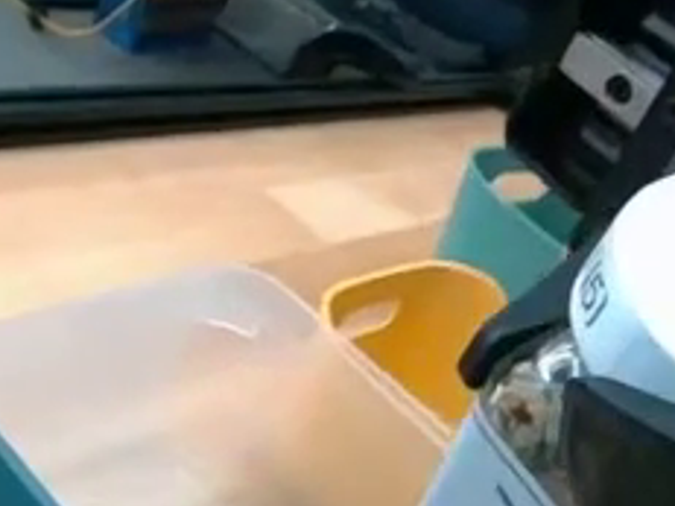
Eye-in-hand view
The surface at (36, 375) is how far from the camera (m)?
About 0.251 metres from the camera.
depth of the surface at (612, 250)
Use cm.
12.0 centimetres or so.
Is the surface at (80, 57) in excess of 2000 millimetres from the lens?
Yes.
